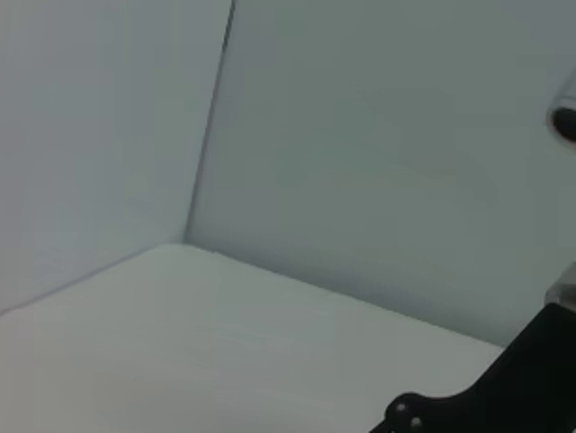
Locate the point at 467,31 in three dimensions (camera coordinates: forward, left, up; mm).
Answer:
(934, -148, 153)

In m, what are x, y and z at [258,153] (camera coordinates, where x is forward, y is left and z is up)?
(1.024, 0.026, 0.057)

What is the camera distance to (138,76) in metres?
0.881

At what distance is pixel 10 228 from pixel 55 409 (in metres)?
0.145

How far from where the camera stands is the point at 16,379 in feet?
2.352

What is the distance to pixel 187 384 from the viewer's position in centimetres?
76.2

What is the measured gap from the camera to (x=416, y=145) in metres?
0.970

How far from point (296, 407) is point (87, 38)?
11.38 inches

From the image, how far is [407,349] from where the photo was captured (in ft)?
3.008

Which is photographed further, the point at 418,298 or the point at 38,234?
the point at 418,298

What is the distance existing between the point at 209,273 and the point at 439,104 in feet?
0.793

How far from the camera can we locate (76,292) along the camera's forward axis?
87.2cm

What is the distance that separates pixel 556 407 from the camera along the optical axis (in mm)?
462

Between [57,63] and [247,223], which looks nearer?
[57,63]

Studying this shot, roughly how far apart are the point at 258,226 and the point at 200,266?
7.4 centimetres

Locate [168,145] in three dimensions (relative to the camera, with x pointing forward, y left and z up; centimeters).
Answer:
(97.4, 10.1, 6.0)

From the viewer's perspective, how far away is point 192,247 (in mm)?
1043

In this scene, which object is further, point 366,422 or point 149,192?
point 149,192

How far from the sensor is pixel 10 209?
770 millimetres

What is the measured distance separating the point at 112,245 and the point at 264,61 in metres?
0.214

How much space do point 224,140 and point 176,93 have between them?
0.309 ft
